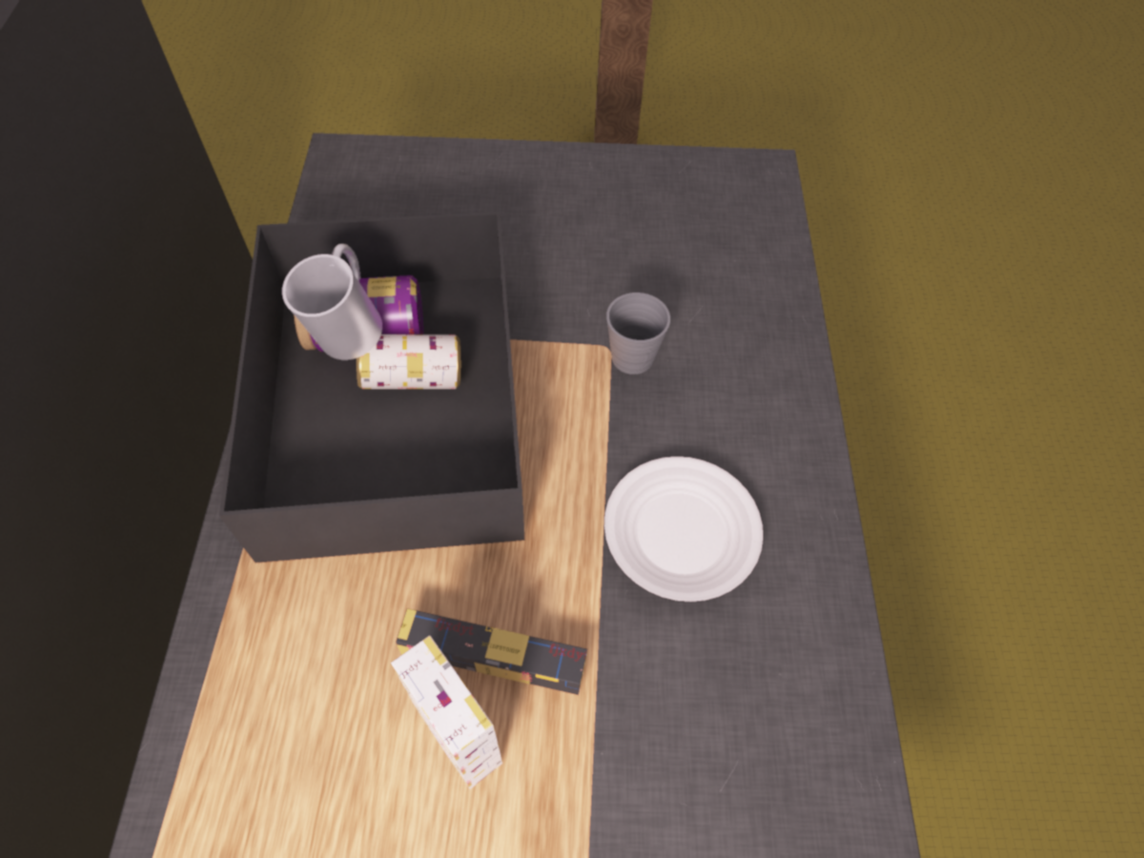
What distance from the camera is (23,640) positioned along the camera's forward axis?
36.62 inches

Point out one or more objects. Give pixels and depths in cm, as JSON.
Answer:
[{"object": "mug", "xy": [324, 292], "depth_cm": 97.1}, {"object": "can", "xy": [411, 362], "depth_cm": 99.1}]

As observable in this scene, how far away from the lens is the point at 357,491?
3.189 ft

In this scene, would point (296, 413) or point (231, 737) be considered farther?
point (296, 413)

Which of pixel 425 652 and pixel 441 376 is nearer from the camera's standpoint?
pixel 425 652

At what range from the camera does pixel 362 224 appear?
3.425 ft

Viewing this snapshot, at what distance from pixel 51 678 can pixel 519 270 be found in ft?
2.523

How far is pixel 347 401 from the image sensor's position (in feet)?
3.403

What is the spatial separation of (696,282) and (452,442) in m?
0.415

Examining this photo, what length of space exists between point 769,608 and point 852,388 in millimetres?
1025

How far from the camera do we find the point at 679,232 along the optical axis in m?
1.211

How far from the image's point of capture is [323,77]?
233.2cm

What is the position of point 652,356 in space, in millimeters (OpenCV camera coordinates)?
(101, -91, 1045)

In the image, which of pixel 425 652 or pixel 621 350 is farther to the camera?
pixel 621 350

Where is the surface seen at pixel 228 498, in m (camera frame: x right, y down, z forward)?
(-0.347, 0.070, 0.842)

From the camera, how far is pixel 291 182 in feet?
6.915

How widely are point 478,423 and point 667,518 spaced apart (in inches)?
10.19

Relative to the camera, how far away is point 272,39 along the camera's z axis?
2418mm
